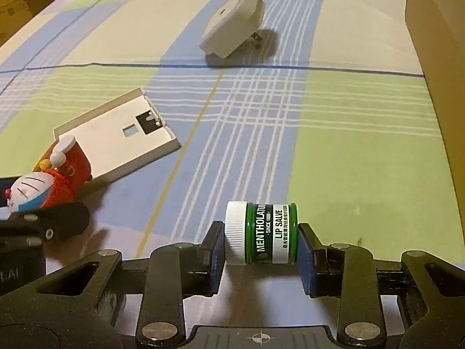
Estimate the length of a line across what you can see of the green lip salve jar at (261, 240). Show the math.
Actual size ≈ 2.4 cm
Endpoints: (261, 204), (261, 262)
Size in pixels = 262 - 204 = 58 px
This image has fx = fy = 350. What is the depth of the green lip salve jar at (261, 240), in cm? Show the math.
Distance = focal length · actual size / size in pixels = 350 · 2.4 / 58 = 14.5 cm
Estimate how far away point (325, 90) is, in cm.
26.8
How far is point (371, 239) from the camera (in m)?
0.17
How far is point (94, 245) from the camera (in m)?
0.19
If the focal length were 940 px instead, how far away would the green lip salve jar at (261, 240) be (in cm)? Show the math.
Distance = focal length · actual size / size in pixels = 940 · 2.4 / 58 = 38.9 cm
